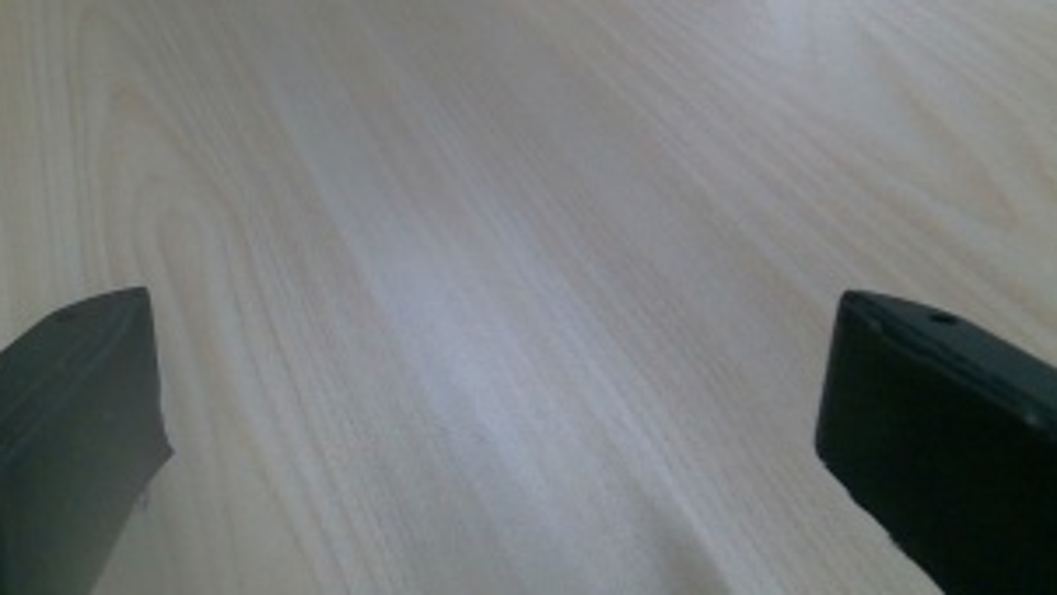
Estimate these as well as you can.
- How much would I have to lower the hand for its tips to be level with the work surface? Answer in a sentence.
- The tips are 4.1 centimetres up.
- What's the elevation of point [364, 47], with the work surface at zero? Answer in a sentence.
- It's 0.0 centimetres up.
